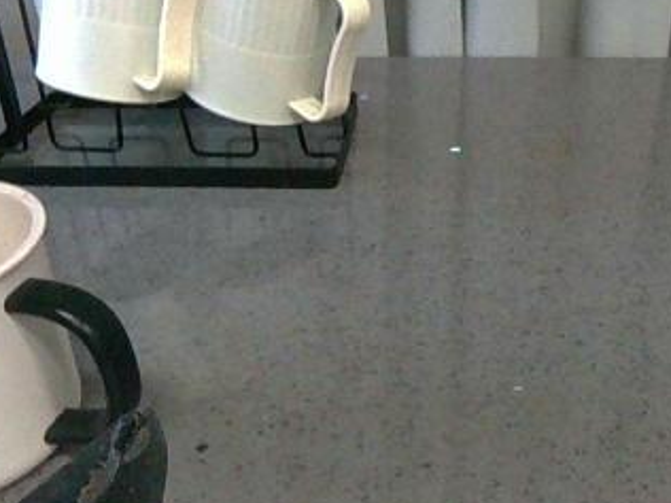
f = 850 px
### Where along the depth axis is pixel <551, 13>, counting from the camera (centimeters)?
Its depth is about 72.4 cm.

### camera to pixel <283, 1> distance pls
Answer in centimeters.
Depth: 43.4 cm.

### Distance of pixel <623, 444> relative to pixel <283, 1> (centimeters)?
That's roughly 27.1 cm.

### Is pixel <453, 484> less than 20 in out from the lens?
yes

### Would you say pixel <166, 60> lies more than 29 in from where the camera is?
no

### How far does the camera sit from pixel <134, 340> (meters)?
That's 0.392 m.

